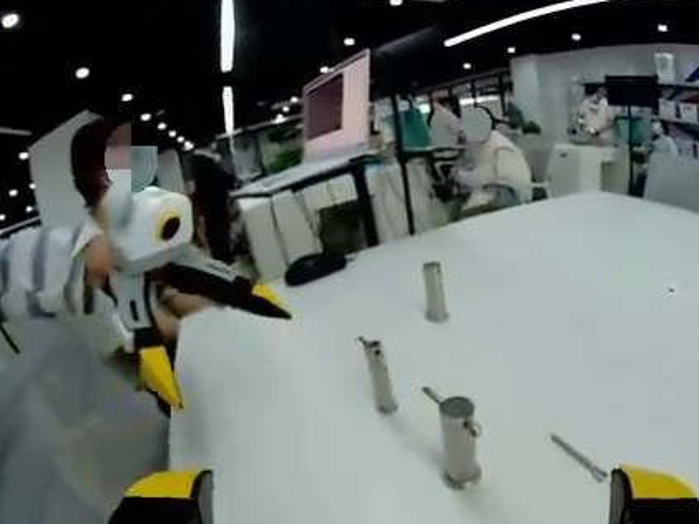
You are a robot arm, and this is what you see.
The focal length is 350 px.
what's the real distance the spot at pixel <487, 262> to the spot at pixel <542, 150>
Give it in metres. They're about 2.740 m apart.
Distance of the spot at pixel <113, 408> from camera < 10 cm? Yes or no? No.
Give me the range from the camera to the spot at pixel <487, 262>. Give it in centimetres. It's about 50.6 cm away.
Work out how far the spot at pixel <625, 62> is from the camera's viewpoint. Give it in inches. 127.6 in, roughly.
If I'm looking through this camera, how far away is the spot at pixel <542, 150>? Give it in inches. It's roughly 103.2 in from the lens.
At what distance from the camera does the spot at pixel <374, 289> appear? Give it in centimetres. Estimated at 49.7 cm.
